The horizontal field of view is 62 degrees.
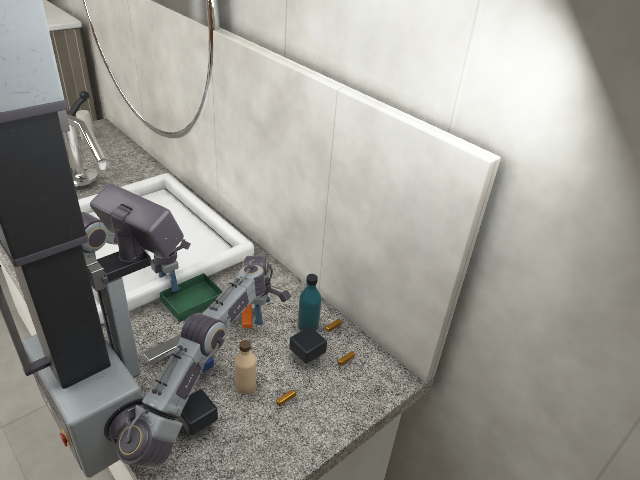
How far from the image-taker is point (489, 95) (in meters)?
1.093

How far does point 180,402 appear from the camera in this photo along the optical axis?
1182 millimetres

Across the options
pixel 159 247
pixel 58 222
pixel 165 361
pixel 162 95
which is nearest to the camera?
pixel 58 222

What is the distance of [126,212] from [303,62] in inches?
27.59

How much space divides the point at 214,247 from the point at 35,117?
108.6 centimetres

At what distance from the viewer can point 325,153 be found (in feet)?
4.816

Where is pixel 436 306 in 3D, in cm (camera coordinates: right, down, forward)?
(29.5, 16.8, 134.6)

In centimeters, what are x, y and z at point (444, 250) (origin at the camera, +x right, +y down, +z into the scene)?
(29.4, 2.5, 125.7)

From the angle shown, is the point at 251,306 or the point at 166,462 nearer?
the point at 166,462

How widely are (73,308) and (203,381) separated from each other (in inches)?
19.25

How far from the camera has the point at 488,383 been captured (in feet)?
4.550

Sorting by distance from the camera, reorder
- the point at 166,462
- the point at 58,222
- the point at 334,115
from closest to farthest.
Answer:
the point at 58,222, the point at 166,462, the point at 334,115

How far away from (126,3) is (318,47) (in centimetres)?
107.1

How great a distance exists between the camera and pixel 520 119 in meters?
1.059

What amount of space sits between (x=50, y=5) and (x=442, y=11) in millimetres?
2455

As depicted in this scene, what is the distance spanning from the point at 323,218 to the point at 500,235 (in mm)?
557

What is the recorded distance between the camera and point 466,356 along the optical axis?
1.414 meters

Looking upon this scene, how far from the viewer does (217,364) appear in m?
1.493

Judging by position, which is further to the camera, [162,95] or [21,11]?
[162,95]

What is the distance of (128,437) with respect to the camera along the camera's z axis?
1102 mm

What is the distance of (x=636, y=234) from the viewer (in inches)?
38.06

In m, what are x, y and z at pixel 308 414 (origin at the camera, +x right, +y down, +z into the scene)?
(-0.030, 0.454, 1.383)

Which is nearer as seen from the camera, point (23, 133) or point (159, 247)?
point (23, 133)
